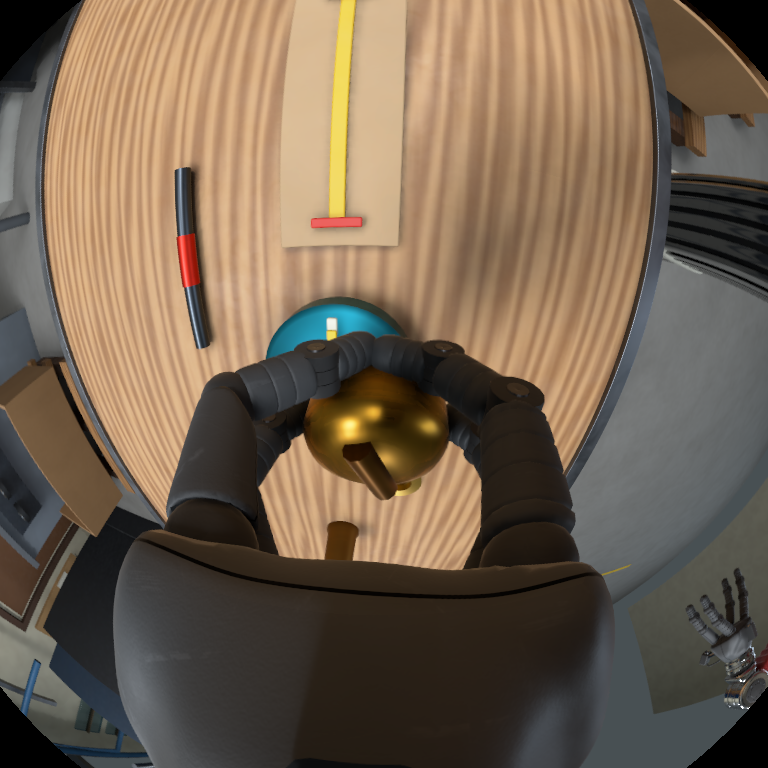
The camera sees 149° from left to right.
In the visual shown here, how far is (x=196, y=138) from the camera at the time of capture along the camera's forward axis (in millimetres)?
199

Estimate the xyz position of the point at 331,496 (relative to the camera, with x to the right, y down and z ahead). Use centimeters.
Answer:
(-9.0, 19.3, 47.5)

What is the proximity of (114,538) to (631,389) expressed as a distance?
5091 millimetres

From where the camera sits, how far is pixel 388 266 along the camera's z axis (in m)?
0.28

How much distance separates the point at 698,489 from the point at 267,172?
15.031 ft

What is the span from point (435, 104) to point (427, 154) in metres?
0.06

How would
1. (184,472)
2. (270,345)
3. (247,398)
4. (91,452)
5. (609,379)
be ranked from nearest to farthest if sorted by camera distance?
(184,472) → (247,398) → (270,345) → (609,379) → (91,452)

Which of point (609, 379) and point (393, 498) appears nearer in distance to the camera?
point (609, 379)

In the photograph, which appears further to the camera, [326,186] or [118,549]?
[118,549]

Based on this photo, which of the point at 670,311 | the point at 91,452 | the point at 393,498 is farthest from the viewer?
the point at 91,452

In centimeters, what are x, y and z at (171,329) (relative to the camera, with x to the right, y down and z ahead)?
(-28.9, -7.4, 32.4)

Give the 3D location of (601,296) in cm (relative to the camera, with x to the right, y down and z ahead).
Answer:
(26.3, -10.6, 27.8)

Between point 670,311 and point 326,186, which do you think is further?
point 670,311

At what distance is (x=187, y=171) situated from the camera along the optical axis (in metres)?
0.21

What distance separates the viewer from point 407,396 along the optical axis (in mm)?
108

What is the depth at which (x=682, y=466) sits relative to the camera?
5.520 feet

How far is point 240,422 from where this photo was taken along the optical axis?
0.07 m

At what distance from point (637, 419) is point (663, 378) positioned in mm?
323

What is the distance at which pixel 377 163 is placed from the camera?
0.22m

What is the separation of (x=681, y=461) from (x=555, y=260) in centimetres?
301.4

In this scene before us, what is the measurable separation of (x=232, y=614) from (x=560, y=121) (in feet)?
1.30

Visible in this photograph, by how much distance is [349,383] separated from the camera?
0.365ft

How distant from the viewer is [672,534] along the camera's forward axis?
8.306ft
